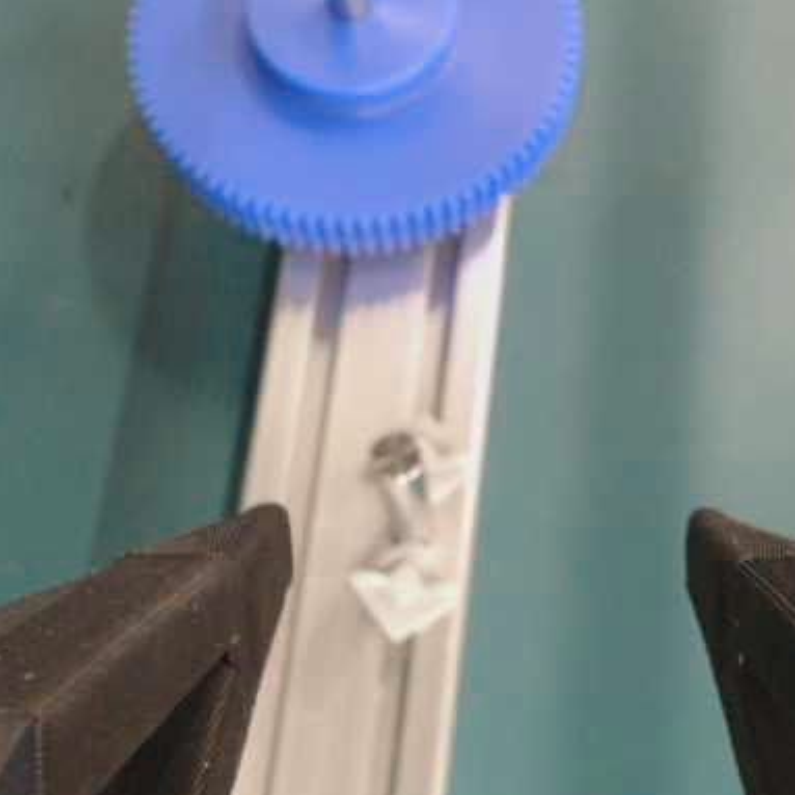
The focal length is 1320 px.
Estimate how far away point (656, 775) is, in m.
0.319
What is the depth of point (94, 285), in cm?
35.7
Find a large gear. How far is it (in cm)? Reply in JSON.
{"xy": [364, 135], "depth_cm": 32.0}
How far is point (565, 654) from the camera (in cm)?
32.8
